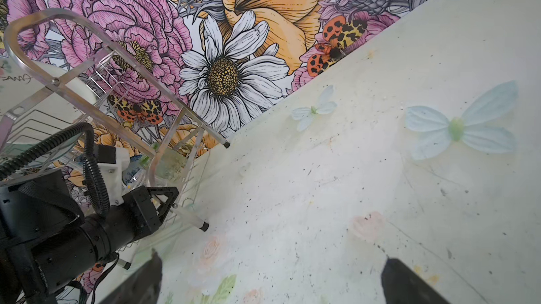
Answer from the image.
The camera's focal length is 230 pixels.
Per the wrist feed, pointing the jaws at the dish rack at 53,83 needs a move up.
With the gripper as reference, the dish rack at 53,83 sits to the left.
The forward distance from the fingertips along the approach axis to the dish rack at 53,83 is 26 cm.
